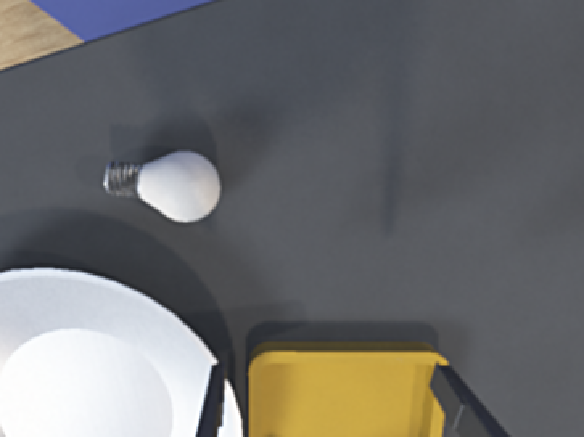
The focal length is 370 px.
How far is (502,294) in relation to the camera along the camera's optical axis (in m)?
0.184

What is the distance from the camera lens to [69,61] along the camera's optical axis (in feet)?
0.506

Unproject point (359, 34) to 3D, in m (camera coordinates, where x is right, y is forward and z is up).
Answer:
(0.025, 0.165, 0.072)

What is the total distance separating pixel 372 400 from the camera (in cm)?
18.2

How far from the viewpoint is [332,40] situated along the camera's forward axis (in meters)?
0.164

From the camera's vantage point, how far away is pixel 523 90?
0.571ft

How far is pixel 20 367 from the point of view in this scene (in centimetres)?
16.2

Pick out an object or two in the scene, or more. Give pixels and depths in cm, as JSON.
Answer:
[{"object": "tray", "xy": [343, 412], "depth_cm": 18.1}, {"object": "bulb", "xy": [169, 183], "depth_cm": 13.7}, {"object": "plate", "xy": [57, 418], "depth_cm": 16.6}]

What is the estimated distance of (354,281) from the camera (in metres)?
0.177

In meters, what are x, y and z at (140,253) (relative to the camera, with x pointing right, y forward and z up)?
(-0.071, 0.166, -0.017)

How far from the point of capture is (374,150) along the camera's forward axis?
17.1 centimetres
